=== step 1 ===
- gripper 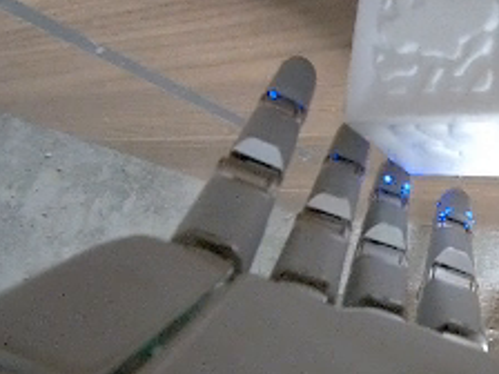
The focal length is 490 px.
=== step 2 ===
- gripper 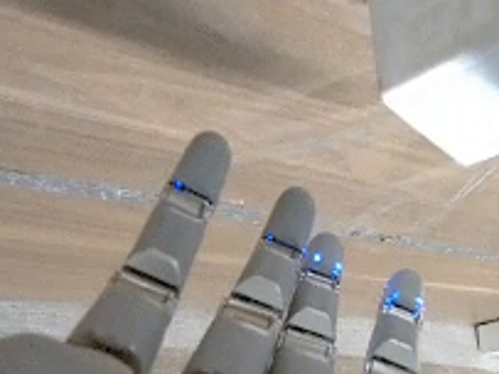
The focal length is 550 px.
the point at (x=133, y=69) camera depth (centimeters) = 23
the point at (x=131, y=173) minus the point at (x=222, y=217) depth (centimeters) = -6
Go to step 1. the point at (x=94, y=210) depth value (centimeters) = 56
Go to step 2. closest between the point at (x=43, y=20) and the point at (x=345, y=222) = point at (x=43, y=20)
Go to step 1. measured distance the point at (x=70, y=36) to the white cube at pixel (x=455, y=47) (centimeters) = 22
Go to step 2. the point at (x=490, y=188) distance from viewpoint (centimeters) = 32
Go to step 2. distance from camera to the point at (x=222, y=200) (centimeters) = 33
